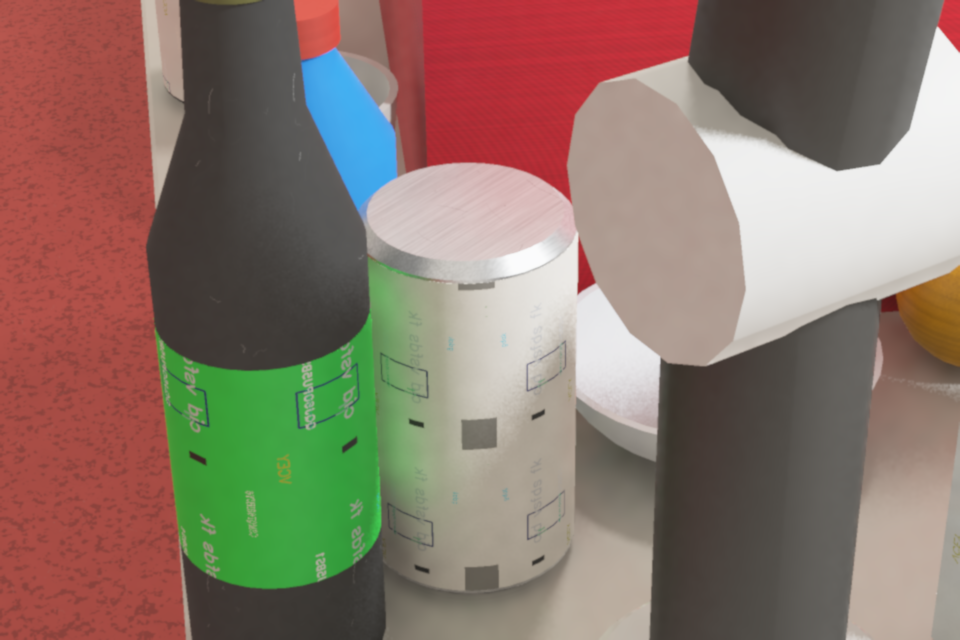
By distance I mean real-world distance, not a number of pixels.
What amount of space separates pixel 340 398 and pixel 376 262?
0.153 ft

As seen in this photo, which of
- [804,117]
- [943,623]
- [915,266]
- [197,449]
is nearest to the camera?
[804,117]

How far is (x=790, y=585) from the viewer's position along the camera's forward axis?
1.706ft

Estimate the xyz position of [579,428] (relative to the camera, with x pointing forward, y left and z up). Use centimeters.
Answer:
(73.0, -3.5, -3.8)

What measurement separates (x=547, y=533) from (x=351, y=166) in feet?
0.426

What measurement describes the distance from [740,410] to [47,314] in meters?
1.562

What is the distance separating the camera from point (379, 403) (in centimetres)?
62.9

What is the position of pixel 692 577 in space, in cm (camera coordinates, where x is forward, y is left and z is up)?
(52.6, -5.3, -6.5)

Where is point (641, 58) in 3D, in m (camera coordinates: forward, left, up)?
(0.723, -0.056, 0.090)

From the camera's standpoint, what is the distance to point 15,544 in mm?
1690

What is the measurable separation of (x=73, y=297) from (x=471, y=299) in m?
1.465

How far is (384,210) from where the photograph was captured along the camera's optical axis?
615 mm

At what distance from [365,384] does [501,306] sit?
45 mm

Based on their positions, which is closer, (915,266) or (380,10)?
(915,266)

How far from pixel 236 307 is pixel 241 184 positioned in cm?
3.3

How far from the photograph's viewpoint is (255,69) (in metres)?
0.527

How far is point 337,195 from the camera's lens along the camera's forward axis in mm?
556

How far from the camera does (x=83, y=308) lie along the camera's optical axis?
78.31 inches

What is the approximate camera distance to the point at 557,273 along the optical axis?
603 mm

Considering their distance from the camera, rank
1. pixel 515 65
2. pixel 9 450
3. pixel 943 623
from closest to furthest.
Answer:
pixel 943 623 → pixel 515 65 → pixel 9 450

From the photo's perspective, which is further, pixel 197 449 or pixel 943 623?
pixel 943 623

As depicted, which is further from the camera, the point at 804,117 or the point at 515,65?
the point at 515,65

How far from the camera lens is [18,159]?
7.359ft
